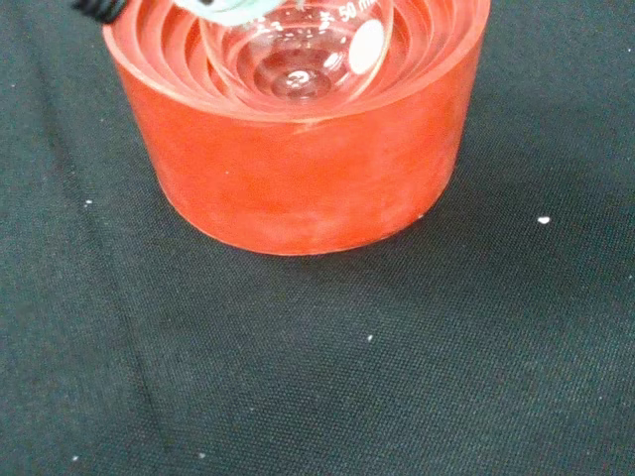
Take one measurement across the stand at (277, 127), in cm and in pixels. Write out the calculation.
Physical size ≈ 8.1 cm
Opposite edges: (139, 127), (461, 127)
Apparent size = 461 - 139 = 322 px
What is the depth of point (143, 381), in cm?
14.0
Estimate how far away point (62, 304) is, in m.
0.152
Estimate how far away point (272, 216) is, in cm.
14.8
